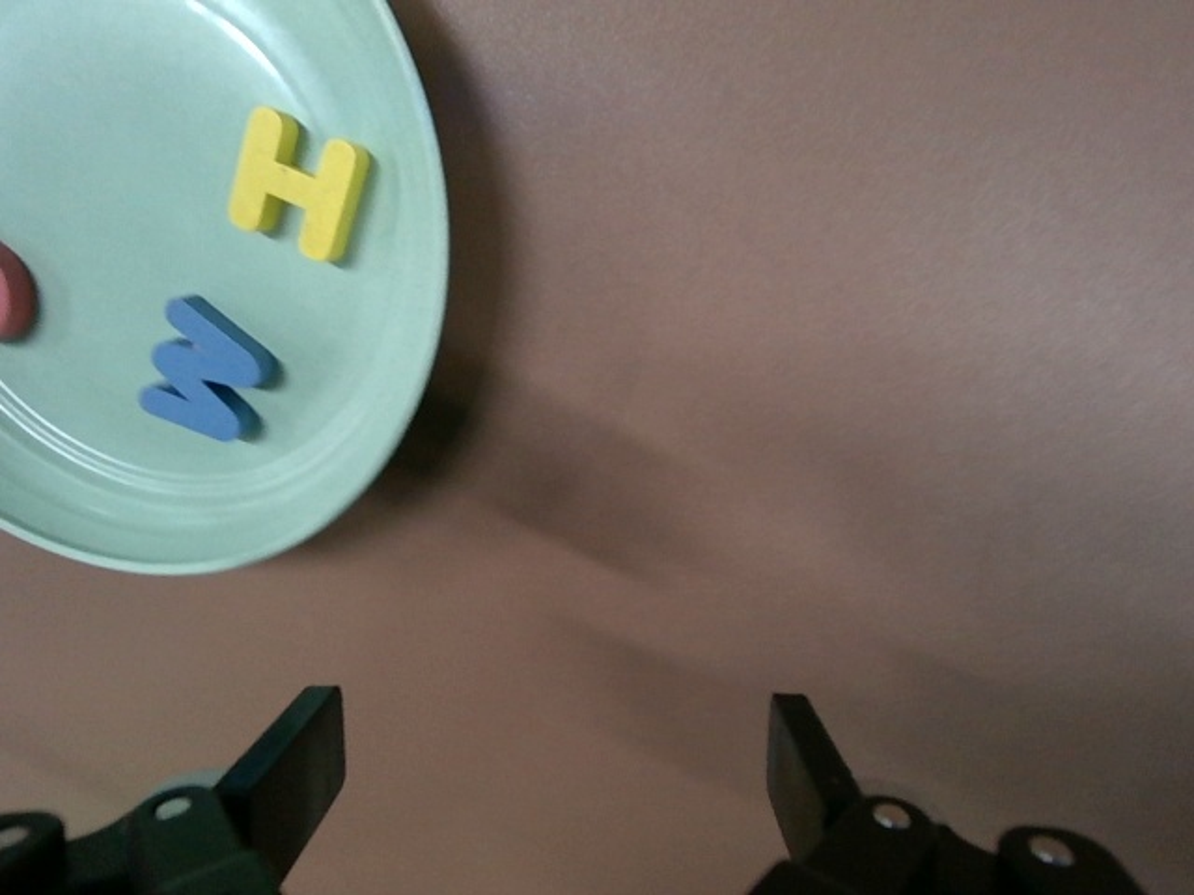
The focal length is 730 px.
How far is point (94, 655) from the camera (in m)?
0.261
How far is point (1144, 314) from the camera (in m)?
0.178
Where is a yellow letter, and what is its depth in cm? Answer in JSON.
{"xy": [271, 181], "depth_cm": 18.5}
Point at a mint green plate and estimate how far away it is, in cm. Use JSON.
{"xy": [131, 97], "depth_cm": 19.3}
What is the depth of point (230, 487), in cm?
22.0
